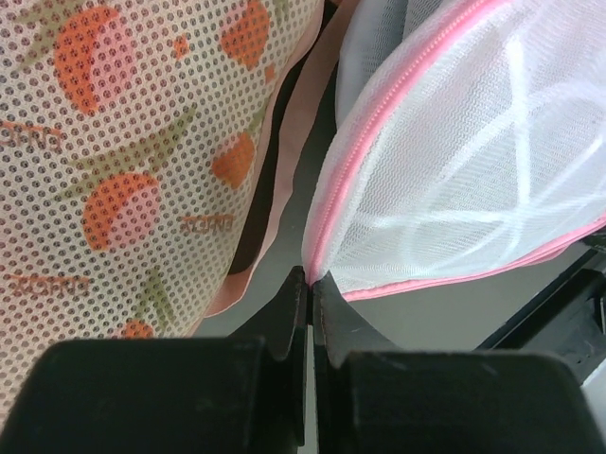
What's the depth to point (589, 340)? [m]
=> 0.397
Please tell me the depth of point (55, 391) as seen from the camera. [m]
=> 0.032
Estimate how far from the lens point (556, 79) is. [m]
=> 0.113
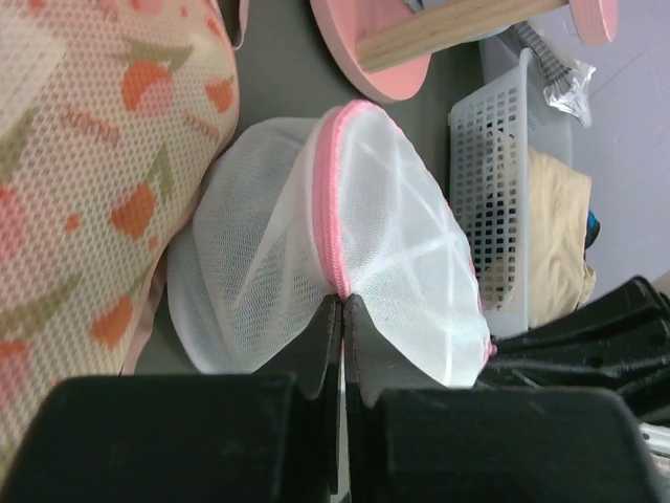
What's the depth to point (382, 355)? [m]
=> 0.089
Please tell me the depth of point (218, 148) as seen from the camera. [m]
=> 0.210
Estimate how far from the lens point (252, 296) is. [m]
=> 0.161
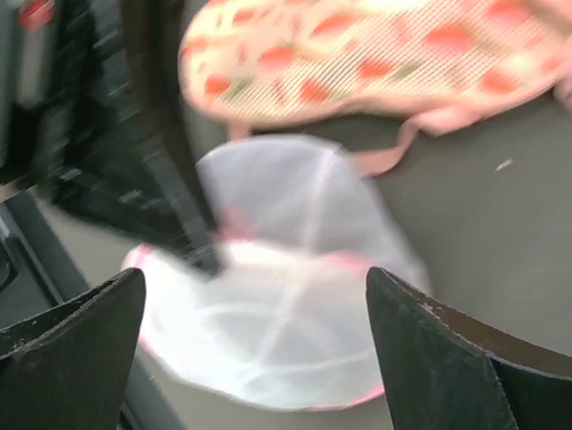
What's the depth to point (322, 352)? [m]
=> 0.221
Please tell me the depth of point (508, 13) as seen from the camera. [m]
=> 0.302
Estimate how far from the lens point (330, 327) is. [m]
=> 0.215
